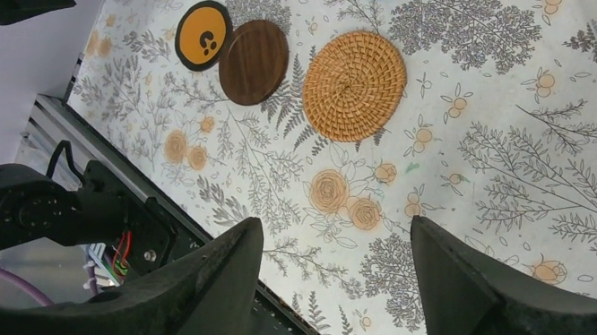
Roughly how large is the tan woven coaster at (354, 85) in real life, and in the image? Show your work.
True span ≈ 9.8 cm
Opposite edges: (333, 138), (373, 33)
Apparent span = sqrt((373 - 333)^2 + (138 - 33)^2) = 112 px
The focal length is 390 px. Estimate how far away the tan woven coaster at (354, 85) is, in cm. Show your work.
Depth = focal length * true span / apparent span = 390 * 9.8 / 112 = 34.1 cm
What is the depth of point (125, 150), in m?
0.501
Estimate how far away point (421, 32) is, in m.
0.320
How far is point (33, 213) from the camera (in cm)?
37.4
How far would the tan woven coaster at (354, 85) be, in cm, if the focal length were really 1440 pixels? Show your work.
Depth = focal length * true span / apparent span = 1440 * 9.8 / 112 = 126.0 cm
